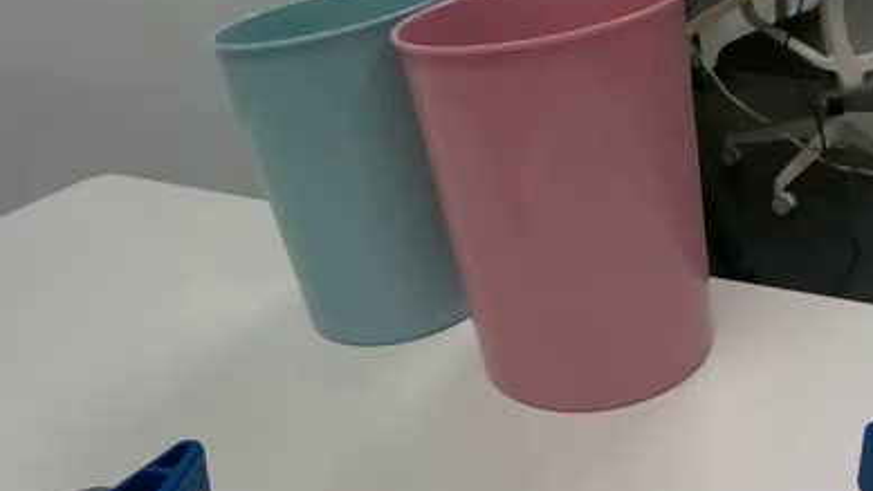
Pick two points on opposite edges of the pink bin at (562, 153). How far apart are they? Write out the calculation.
True span ≈ 14.2 cm
Edge pixels: (443, 202), (698, 181)
Span in the image = √((698 - 443)² + (202 - 181)²) = 256 px
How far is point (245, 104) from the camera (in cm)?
56.2
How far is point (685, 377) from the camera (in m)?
0.519
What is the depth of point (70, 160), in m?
1.590
